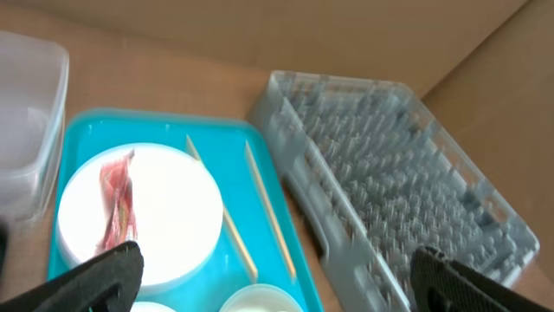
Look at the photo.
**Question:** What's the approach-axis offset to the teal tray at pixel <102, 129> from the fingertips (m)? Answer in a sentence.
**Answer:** To be level with the teal tray at pixel <102, 129>, the gripper must still advance 0.307 m.

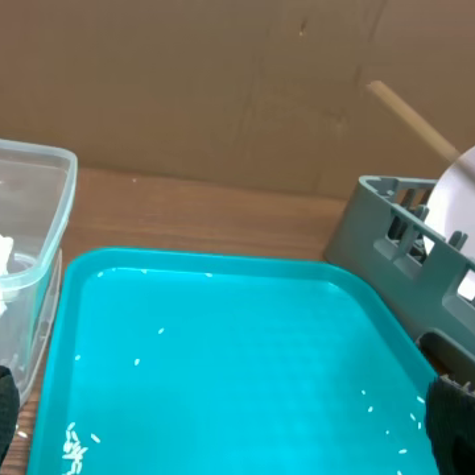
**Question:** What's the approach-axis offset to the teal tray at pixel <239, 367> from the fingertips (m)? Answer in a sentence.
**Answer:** To be level with the teal tray at pixel <239, 367>, the gripper must still advance 0.181 m.

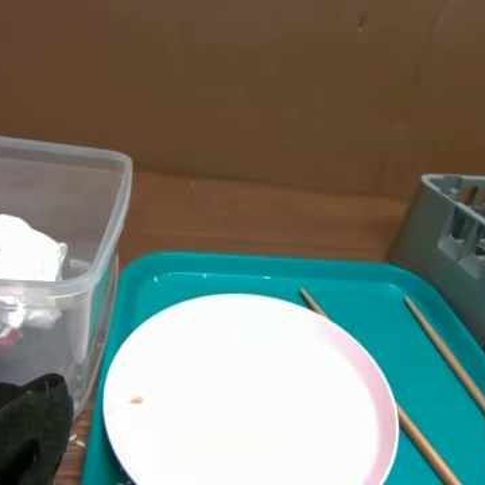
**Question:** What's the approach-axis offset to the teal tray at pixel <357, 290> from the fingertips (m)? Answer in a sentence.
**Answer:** To be level with the teal tray at pixel <357, 290>, the gripper must still advance 0.302 m.

